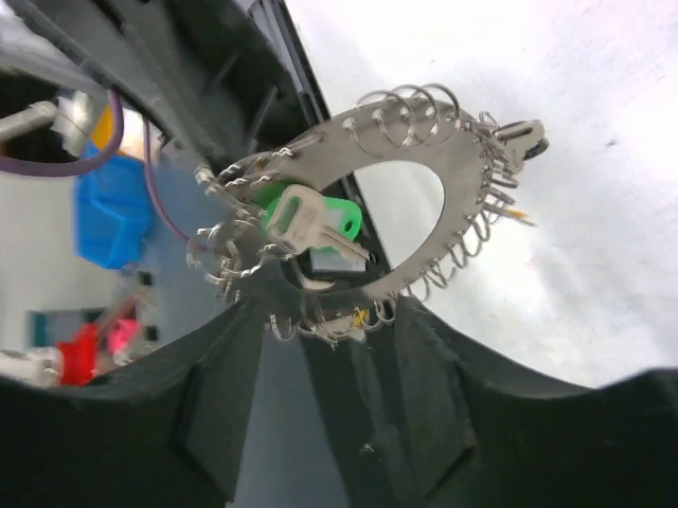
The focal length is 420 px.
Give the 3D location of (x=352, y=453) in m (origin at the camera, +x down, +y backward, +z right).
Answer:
(0.213, -0.440, 0.016)

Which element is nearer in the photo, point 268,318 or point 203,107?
point 203,107

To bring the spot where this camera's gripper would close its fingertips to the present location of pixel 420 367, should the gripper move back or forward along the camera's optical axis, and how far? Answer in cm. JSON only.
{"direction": "back", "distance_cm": 4.1}

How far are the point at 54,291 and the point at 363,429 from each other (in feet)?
8.08

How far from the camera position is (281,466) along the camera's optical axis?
0.51 m

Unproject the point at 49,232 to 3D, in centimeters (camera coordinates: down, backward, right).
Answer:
(-11.9, -242.4, -168.9)

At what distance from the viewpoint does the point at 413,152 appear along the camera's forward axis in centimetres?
15.8

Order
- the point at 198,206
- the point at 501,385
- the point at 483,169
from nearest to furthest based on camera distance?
the point at 501,385, the point at 483,169, the point at 198,206

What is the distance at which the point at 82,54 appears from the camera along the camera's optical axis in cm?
17.9

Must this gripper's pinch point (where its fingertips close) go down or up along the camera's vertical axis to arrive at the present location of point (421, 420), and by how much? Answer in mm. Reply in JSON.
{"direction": "down", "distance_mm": 25}

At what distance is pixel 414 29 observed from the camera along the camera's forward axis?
0.47m

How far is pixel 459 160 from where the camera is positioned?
0.17 m

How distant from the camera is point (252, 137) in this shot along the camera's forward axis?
168 millimetres

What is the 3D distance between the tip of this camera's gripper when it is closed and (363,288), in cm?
6.5

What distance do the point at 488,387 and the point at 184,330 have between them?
0.73 meters

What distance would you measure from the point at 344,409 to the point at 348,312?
0.909 ft

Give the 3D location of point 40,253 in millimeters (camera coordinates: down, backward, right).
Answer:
(5, -2345, -1682)

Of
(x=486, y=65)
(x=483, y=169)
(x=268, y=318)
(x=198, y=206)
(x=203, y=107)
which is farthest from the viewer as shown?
(x=198, y=206)

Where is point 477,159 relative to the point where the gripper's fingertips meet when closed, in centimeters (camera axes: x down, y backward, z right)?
(-5.7, -2.1, 6.1)

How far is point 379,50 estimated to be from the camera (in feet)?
1.65

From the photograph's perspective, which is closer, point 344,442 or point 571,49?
point 571,49

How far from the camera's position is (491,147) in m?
0.17

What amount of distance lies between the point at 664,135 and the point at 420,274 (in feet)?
0.72

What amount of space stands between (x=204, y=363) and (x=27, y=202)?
2948mm

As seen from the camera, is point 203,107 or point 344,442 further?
point 344,442

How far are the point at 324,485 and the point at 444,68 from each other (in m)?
0.47

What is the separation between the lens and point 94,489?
0.170ft
